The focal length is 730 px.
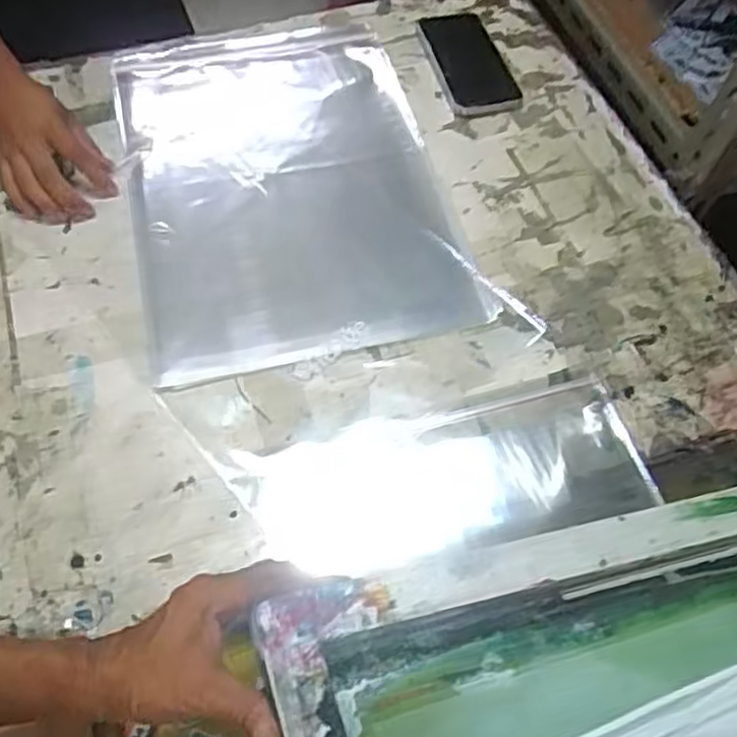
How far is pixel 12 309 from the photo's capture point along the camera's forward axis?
0.64 metres

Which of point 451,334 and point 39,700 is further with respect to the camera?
point 451,334

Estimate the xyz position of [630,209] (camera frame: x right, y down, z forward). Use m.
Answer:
(0.260, -0.157, 0.737)

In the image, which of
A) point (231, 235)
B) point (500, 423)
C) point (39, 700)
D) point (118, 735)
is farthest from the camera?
point (231, 235)

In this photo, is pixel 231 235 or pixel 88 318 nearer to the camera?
pixel 88 318

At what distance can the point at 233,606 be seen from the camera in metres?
0.42

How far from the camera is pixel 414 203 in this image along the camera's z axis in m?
0.72

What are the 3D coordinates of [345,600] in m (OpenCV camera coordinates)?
(-0.014, 0.133, 0.417)

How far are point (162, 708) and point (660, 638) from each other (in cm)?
31.4

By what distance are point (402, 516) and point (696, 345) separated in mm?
310

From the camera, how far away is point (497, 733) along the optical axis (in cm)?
42.7

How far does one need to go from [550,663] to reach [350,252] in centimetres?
39.1

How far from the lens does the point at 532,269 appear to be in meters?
0.69

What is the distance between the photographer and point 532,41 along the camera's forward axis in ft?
2.91

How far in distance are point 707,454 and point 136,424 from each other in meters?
0.46

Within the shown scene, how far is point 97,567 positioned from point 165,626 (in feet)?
0.46

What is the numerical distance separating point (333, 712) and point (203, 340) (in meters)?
0.35

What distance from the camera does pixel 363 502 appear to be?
1.861ft

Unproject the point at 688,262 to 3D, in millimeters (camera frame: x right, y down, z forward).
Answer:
(303, -100, 705)

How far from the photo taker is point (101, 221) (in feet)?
2.30

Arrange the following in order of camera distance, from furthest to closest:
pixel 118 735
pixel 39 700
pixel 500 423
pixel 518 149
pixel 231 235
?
1. pixel 518 149
2. pixel 231 235
3. pixel 500 423
4. pixel 118 735
5. pixel 39 700

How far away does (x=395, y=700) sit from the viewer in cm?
42.5
